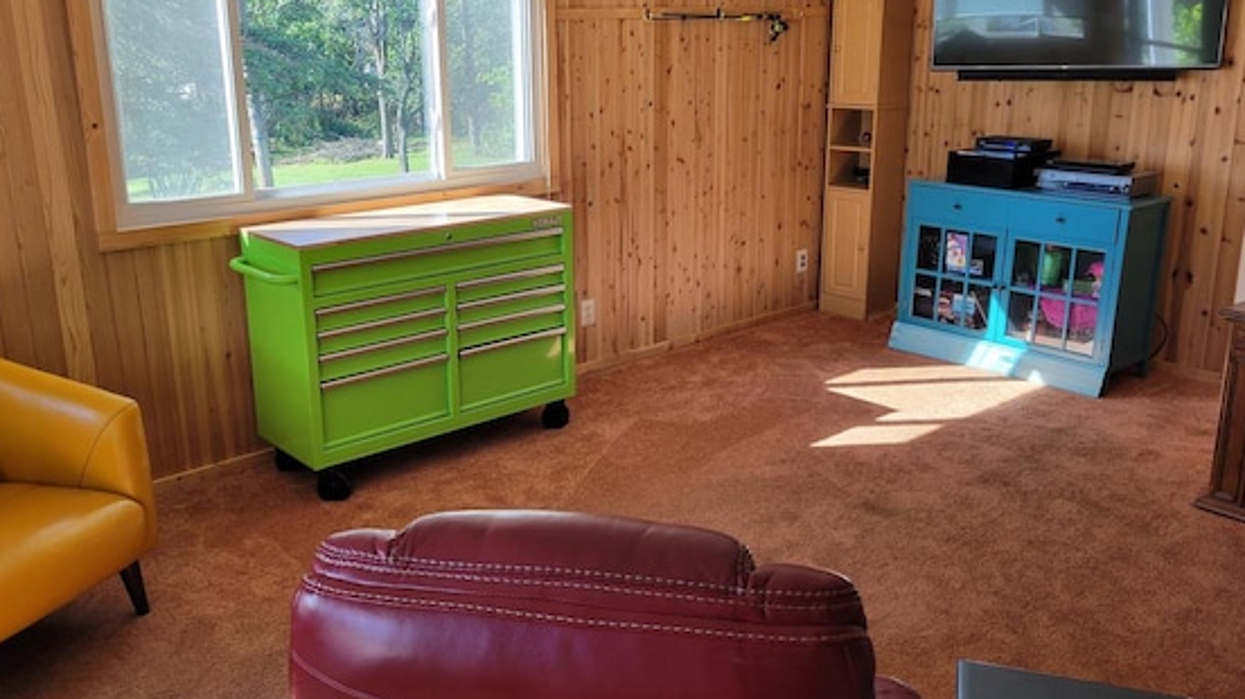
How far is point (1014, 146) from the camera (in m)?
4.672
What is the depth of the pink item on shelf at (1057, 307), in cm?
444.9
